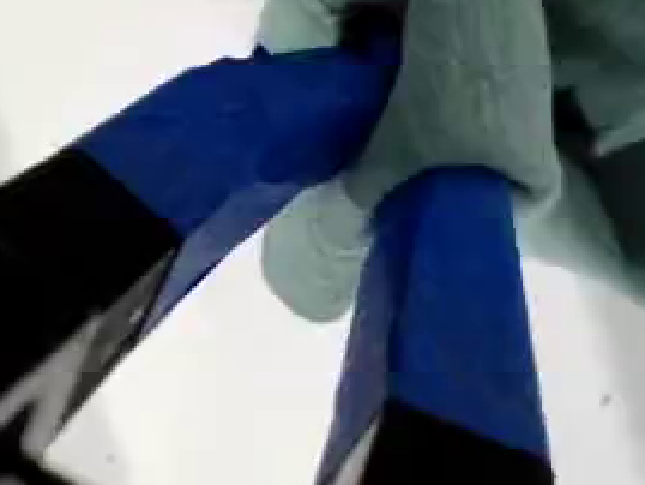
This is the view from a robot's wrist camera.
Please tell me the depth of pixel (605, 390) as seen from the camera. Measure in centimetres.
Close to 24.5 cm.
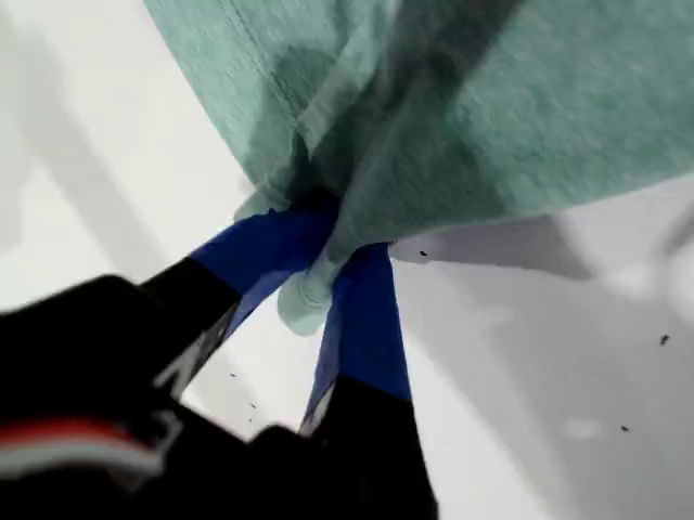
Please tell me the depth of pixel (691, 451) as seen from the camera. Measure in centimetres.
Close to 13.7 cm.
